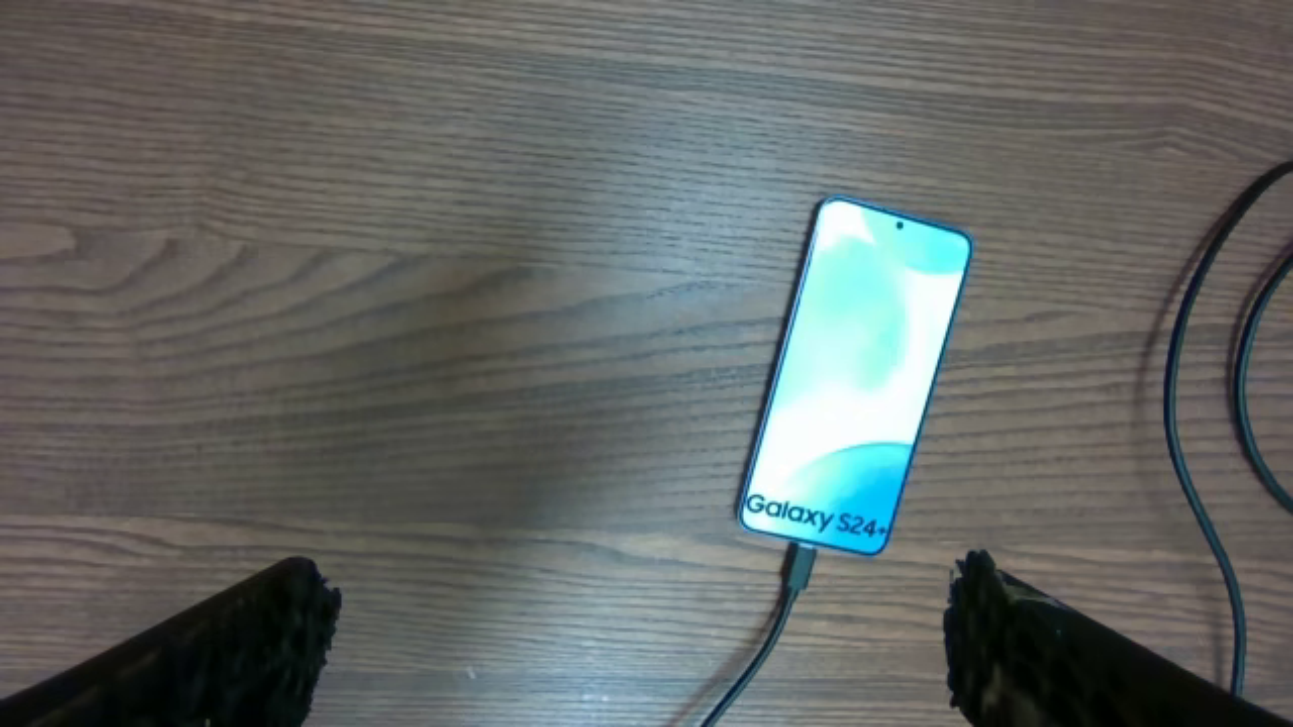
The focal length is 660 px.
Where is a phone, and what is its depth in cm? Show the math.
Pixel: (885, 261)
Opposite edges: (810, 544), (899, 214)
Size in pixels = sqrt((899 - 810)^2 + (544 - 214)^2) = 342 px
Actual size ≈ 15.8 cm
Distance = focal length * actual size / size in pixels = 660 * 15.8 / 342 = 30.5 cm
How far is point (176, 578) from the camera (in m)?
0.292
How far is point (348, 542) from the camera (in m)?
0.298
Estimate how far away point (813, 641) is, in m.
0.326
